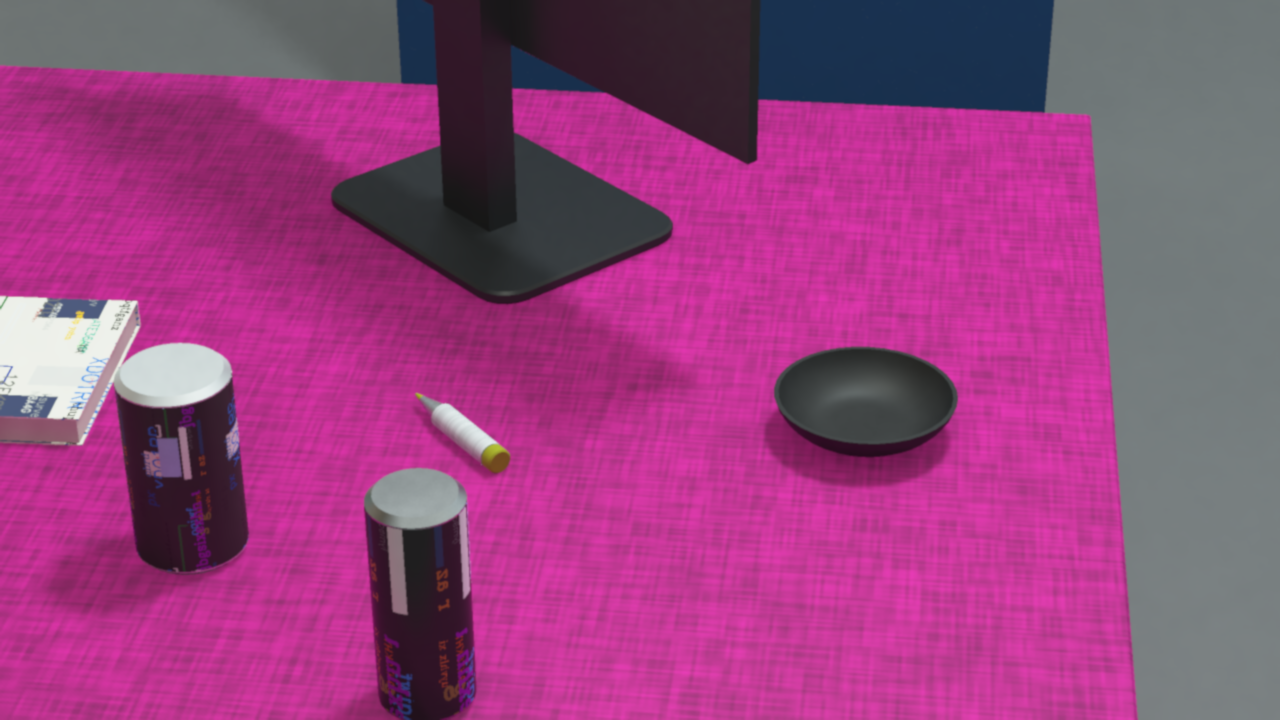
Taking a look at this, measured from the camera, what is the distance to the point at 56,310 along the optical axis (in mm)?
1686

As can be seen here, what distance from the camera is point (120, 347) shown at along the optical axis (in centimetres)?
166.7

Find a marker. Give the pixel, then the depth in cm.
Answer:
(466, 435), 156.2 cm

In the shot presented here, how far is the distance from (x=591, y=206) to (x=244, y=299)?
26.4 centimetres

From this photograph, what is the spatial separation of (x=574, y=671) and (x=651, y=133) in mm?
670

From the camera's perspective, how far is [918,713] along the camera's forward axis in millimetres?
1351

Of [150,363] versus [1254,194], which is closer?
[150,363]

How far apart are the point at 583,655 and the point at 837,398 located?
11.90 inches

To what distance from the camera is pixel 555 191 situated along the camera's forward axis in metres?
1.851

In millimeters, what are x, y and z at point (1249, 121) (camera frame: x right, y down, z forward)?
(818, -320, 3384)

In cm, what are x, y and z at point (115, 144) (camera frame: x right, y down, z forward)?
(-40.4, -16.6, 194.4)

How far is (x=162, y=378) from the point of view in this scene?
141.6cm

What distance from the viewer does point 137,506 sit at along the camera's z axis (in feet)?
4.744

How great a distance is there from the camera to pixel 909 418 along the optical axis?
62.79 inches

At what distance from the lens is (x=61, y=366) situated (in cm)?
162.5

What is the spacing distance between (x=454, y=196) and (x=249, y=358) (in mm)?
226

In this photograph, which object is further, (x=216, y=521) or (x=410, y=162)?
(x=410, y=162)

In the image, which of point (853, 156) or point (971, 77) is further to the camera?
point (971, 77)
